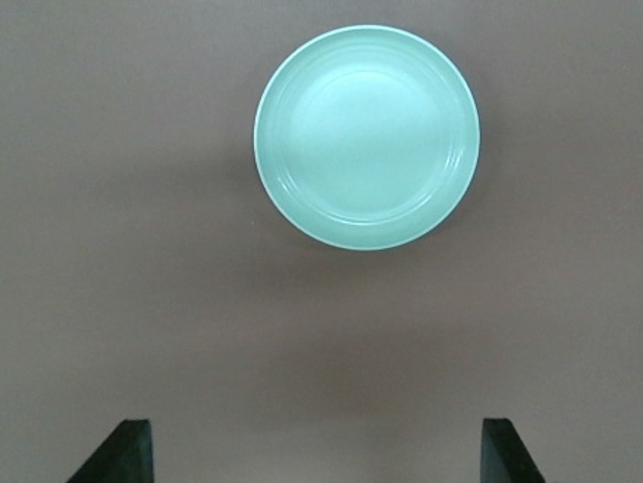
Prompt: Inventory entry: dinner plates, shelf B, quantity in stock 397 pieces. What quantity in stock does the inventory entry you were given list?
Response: The entry lists 397 pieces in stock.

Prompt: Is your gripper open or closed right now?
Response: My gripper is open.

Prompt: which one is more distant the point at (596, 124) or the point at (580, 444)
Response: The point at (580, 444), it's more distant.

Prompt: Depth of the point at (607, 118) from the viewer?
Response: It's 50.8 centimetres away.

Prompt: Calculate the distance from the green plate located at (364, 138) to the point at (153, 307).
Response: They're about 26.2 centimetres apart.

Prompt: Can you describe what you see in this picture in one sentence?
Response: A round mint-green plate sits on a plain greyish-brown surface, with two dark gripper fingertips showing at the bottom edge.

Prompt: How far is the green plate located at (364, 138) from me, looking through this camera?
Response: Looks like 51.0 centimetres.

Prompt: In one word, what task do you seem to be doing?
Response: Grasping

